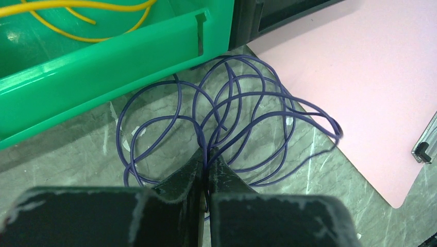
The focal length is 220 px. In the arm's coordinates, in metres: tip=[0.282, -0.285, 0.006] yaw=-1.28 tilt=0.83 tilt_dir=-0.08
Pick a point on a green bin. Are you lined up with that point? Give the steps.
Green bin: at (103, 57)
Where the gripper would land if lowered straight down: (206, 149)
Error right in the image ≈ -0.056 m
Error up in the image ≈ 0.050 m
Image right, in the arm's axes = (cos(yaw), sin(yaw)) = (cos(-1.28), sin(-1.28)) = (0.287, -0.958)
Image up, in the arm's axes = (-sin(yaw), cos(yaw)) = (0.958, 0.287)
Move = error right × image right + error up × image up = -0.056 × (0.287, -0.958) + 0.050 × (0.958, 0.287) = (0.032, 0.068) m
Target = tip + move = (0.282, -0.285) + (0.032, 0.068) = (0.314, -0.217) m
Distance to move = √(0.032² + 0.068²) = 0.075 m
Lined up (within 0.02 m)? 0.075 ≥ 0.02, so no
